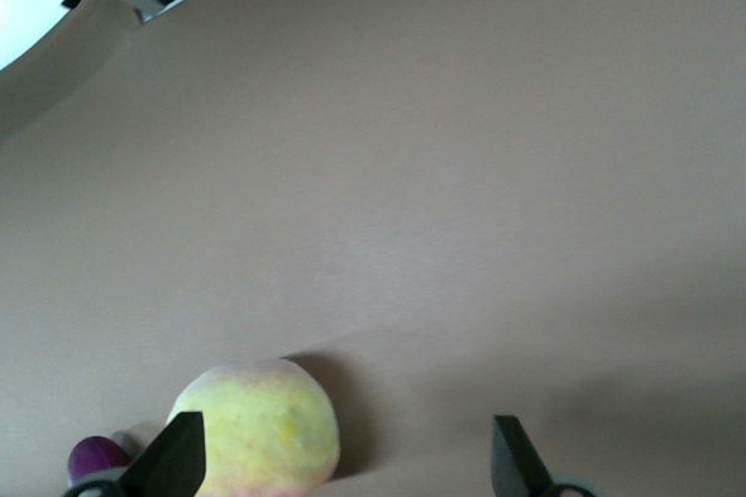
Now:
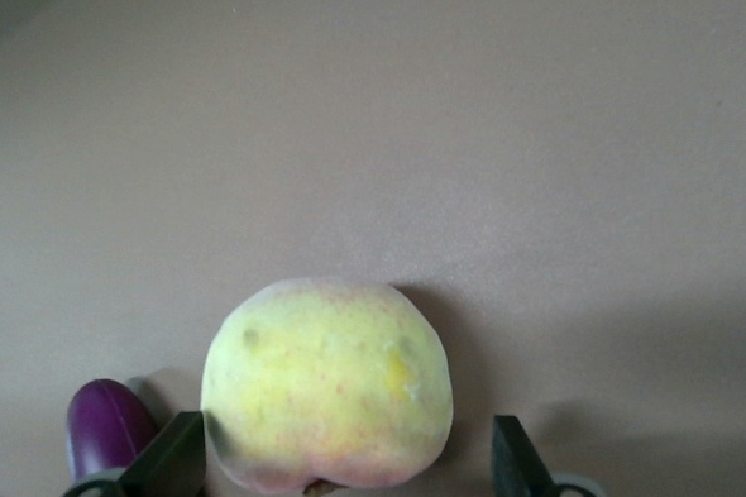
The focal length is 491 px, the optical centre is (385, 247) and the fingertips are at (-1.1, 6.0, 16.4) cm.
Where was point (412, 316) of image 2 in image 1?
[302, 387]
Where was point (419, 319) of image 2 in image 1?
[308, 387]
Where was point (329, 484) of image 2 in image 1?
out of view
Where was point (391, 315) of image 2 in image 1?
[284, 390]
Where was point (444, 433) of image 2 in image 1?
[329, 463]
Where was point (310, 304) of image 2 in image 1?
[230, 388]
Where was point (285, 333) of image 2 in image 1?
[213, 410]
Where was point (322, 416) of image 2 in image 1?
[238, 463]
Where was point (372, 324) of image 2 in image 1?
[270, 399]
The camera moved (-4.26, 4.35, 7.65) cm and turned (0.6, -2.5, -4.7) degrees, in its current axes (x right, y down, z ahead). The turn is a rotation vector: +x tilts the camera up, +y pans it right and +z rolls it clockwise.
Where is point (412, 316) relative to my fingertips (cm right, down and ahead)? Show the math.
In image 1: (302, 387)
Lens distortion: small
Corrected for the turn = (302, 387) rotated by (-0.6, 2.5, 4.7) degrees = (312, 385)
Shift in x = 312 - 412 = -100 px
Pixels from centre = 312 - 385 = -73 px
Depth = (focal length * move right - pixels from centre * move ahead) / shift = (491 * (-4.26) - (-73) * 7.65) / (-100) = (-2091.66 - (-558.45)) / (-100) = -1533.21 / (-100) = 15.3 cm
Right of the camera = (x - centre x) * depth / focal length = (412 - 385) * 15.3 / 491 = 0.8 cm
Down from the camera = (y - centre y) * depth / focal length = (316 - 247) * 15.3 / 491 = 2.2 cm
From the fingertips = (right, down, depth) - fingertips = (0.8, 2.2, 15.3) - (-1.1, 6.0, 16.4) = (1.9, -3.8, -1.1) cm
Between the fingers? no
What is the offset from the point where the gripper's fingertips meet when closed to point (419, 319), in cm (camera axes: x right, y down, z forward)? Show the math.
In image 1: (308, 387)
Lens distortion: small
Corrected for the turn = (308, 387) rotated by (-0.6, 2.5, 4.7) degrees = (318, 386)
Shift in x = 318 - 419 = -101 px
Pixels from centre = 318 - 385 = -67 px
Depth = (focal length * move right - pixels from centre * move ahead) / shift = (491 * (-4.26) - (-67) * 7.65) / (-101) = (-2091.66 - (-512.55)) / (-101) = -1579.11 / (-101) = 15.6 cm
Right of the camera = (x - centre x) * depth / focal length = (419 - 385) * 15.6 / 491 = 1.1 cm
Down from the camera = (y - centre y) * depth / focal length = (319 - 247) * 15.6 / 491 = 2.3 cm
From the fingertips = (right, down, depth) - fingertips = (1.1, 2.3, 15.6) - (-1.1, 6.0, 16.4) = (2.2, -3.7, -0.8) cm
Between the fingers? no
